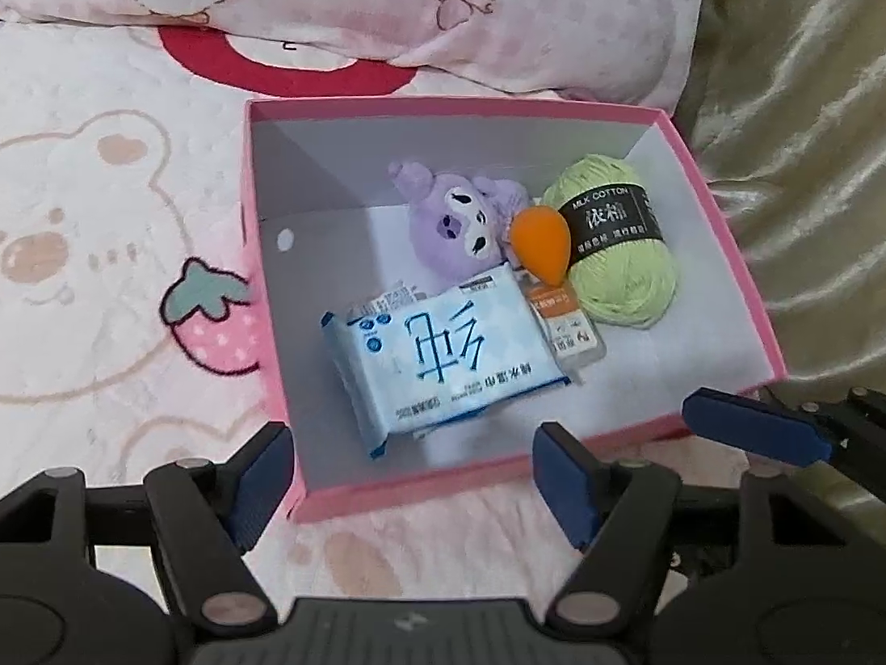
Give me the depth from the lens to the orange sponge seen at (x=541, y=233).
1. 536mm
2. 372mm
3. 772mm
2. 372mm
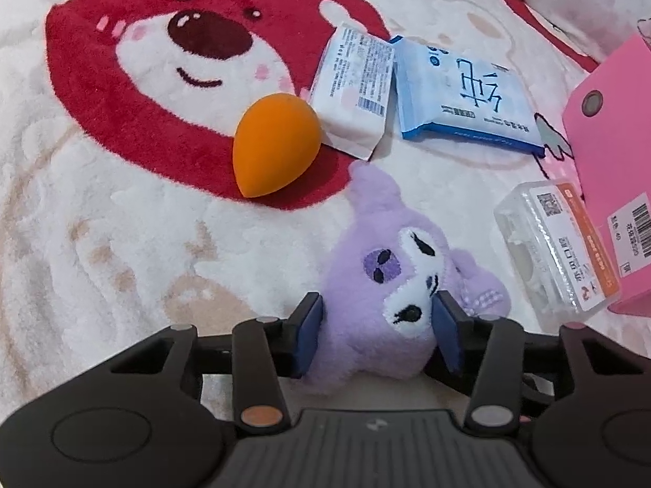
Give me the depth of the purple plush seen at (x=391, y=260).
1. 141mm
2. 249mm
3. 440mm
1. 141mm
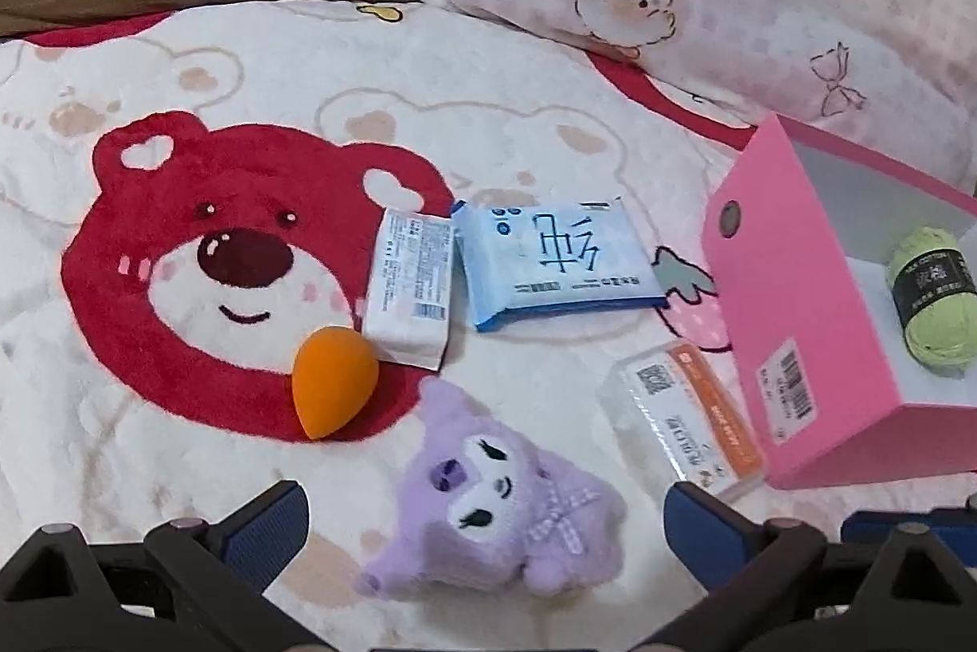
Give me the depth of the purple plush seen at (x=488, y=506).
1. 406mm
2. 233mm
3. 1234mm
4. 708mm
2. 233mm
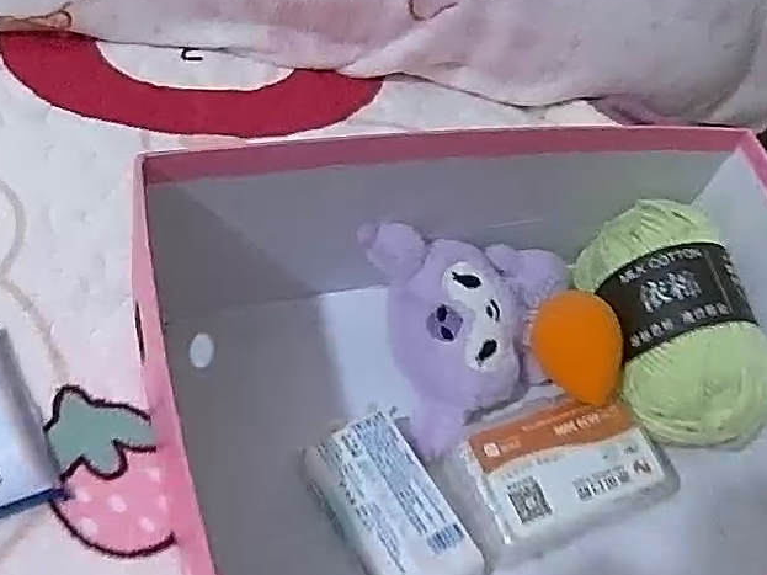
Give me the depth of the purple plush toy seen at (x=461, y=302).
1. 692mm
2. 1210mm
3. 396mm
3. 396mm
